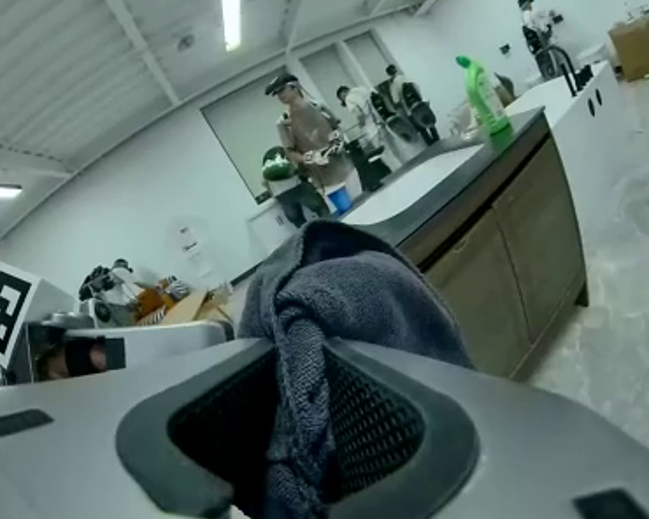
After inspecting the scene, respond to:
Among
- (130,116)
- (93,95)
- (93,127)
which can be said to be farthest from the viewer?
(130,116)

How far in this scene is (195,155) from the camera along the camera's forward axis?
10.869 ft

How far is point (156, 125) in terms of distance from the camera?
10.014ft

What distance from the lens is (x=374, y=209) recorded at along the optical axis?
27.20 inches

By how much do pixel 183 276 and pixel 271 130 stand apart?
8.264 ft

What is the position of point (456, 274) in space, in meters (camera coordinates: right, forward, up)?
(0.258, 0.503, -0.035)

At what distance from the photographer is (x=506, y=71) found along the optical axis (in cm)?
344.5

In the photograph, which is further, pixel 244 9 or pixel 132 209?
pixel 132 209

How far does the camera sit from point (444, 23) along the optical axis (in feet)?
11.515

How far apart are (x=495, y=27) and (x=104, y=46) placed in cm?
541.0

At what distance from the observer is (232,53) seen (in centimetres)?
282.7

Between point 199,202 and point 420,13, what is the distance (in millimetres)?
5295

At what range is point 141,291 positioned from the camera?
3.169 m

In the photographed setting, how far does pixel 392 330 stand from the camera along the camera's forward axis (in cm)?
12.5

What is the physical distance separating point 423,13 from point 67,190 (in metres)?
6.922

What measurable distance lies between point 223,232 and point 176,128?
1691 millimetres

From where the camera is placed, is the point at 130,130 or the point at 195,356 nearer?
the point at 195,356

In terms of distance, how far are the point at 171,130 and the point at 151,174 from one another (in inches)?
27.84

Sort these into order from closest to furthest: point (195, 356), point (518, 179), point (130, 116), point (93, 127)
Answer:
point (195, 356)
point (518, 179)
point (93, 127)
point (130, 116)

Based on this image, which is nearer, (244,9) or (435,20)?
(244,9)

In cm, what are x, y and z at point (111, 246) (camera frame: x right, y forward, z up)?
(-296.1, 306.6, 7.3)

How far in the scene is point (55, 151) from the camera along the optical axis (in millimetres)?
2185

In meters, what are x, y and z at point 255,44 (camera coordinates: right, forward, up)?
(-0.954, 2.922, 3.033)
